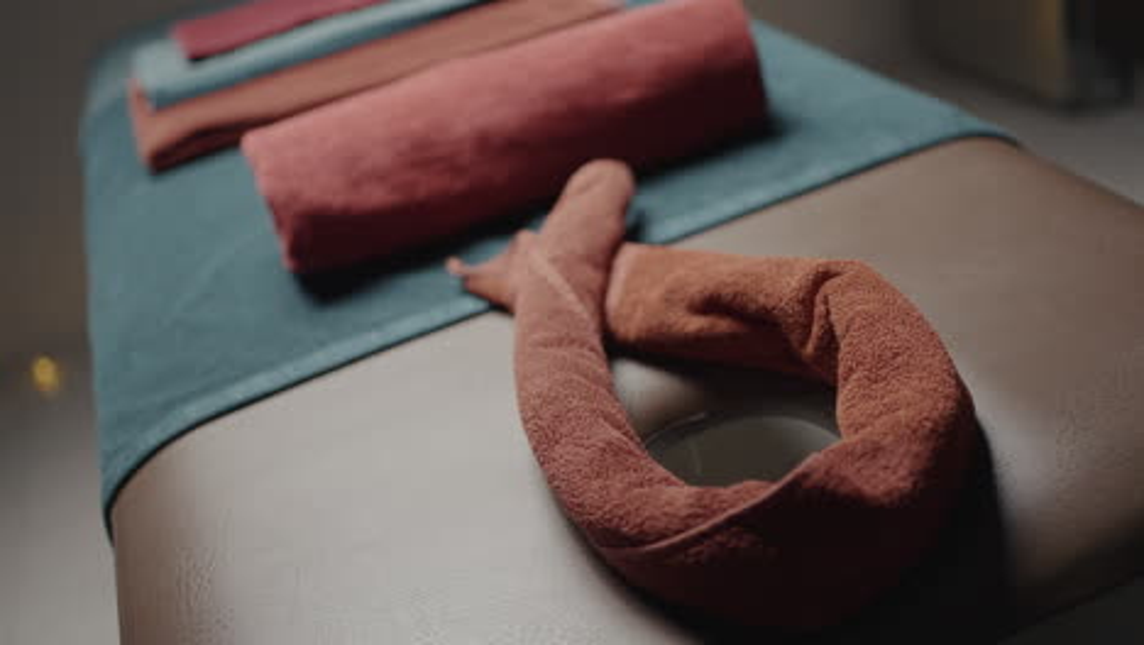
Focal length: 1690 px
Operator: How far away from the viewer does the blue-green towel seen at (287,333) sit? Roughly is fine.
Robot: 1164 mm
